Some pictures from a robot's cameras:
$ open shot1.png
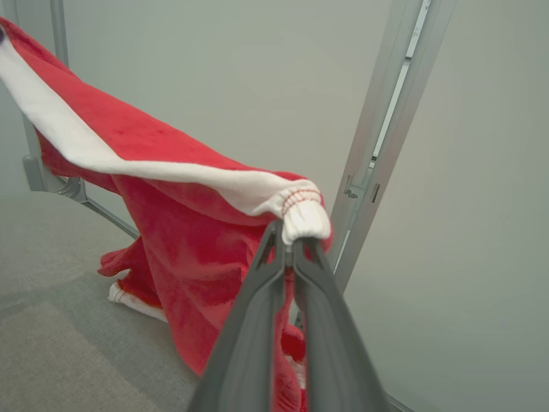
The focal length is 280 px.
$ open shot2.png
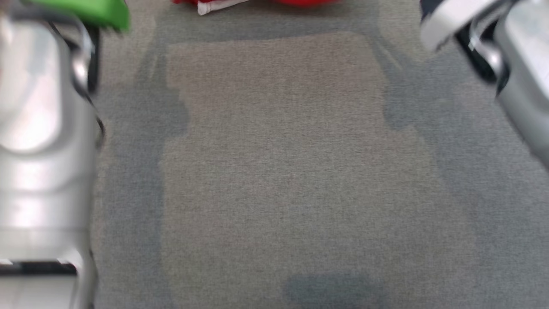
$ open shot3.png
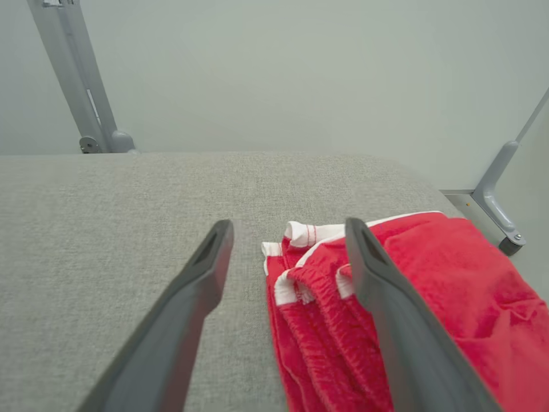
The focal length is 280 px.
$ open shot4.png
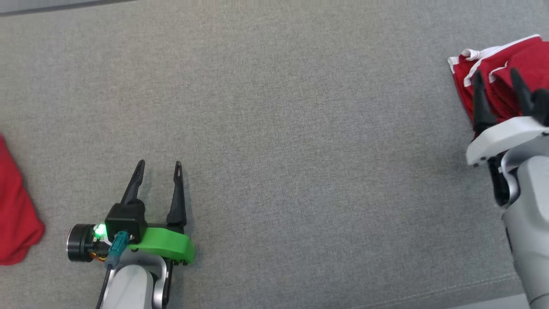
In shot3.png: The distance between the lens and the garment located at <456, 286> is 14.8 cm.
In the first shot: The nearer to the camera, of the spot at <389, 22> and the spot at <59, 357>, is the spot at <59, 357>.
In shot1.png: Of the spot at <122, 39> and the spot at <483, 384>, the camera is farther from the spot at <122, 39>.
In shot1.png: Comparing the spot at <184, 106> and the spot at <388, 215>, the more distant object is the spot at <184, 106>.
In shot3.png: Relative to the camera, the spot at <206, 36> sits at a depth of 48.8 cm.
